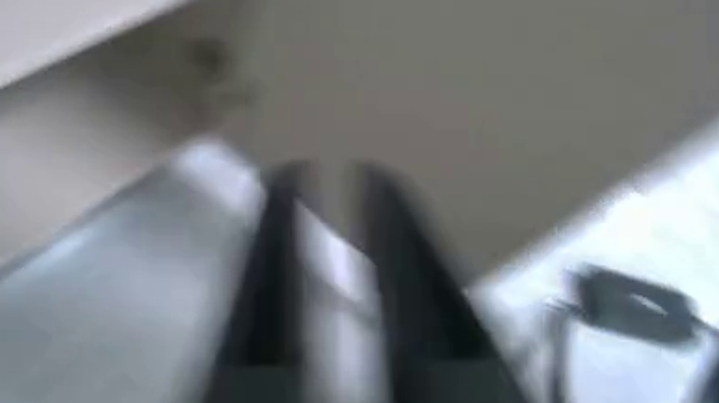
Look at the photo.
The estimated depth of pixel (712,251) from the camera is 134.8 cm.
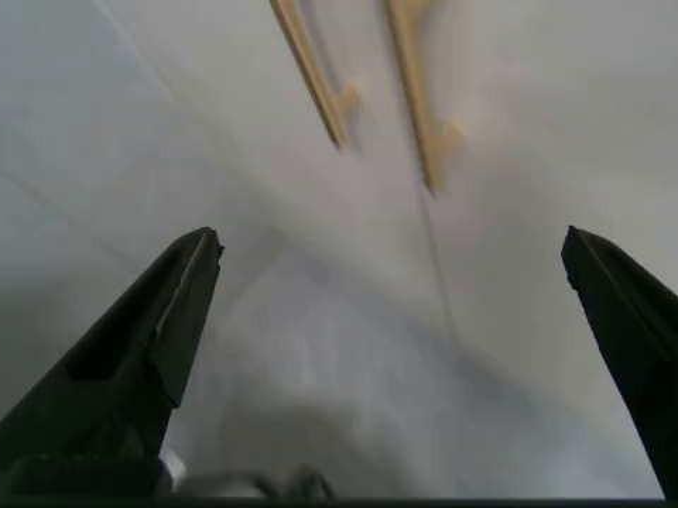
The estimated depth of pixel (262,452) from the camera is 78.5 cm.
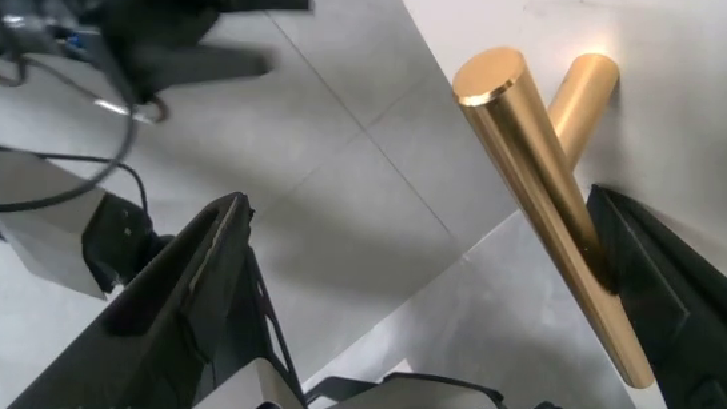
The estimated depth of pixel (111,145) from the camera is 60.9 cm.
